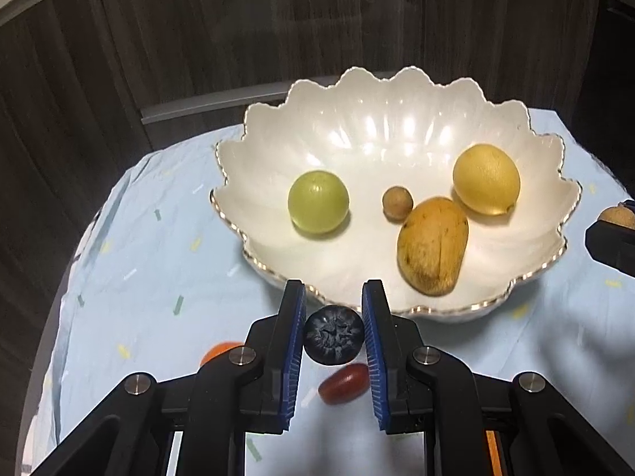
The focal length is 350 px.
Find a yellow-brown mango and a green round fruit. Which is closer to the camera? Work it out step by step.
Yellow-brown mango: pixel (432, 244), depth ~ 22.2 cm
Green round fruit: pixel (318, 201), depth ~ 25.4 cm
Comparison: 22.2 < 25.4
Answer: yellow-brown mango
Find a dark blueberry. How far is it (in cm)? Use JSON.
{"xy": [333, 334], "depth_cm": 10.6}
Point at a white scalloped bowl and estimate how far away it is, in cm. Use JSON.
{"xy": [382, 101], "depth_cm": 35.6}
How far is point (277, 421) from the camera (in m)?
0.060
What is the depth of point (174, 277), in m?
0.255
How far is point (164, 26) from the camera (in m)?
0.518
